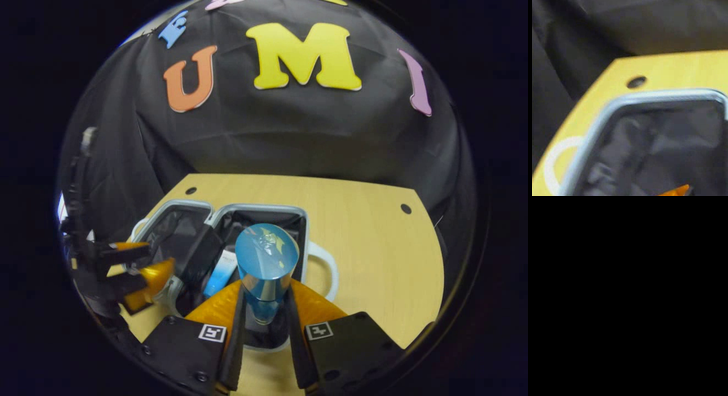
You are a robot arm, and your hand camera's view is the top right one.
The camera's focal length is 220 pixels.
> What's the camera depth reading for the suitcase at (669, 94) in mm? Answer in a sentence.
In this image, the depth of the suitcase at (669, 94) is roughly 330 millimeters.
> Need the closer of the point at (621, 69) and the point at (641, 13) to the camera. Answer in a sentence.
Of the point at (641, 13) and the point at (621, 69), the one nearer the lens is the point at (641, 13).
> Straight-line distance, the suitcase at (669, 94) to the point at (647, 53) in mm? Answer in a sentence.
The actual distance between the suitcase at (669, 94) and the point at (647, 53) is close to 295 millimeters.
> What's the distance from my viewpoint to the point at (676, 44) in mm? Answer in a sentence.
The point at (676, 44) appears at a camera distance of 537 millimeters.
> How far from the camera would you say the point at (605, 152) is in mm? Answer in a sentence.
The image puts the point at (605, 152) at a depth of 318 millimeters.
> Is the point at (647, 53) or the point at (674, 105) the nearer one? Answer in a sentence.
Comparing the point at (647, 53) with the point at (674, 105), the nearer to the camera is the point at (674, 105).
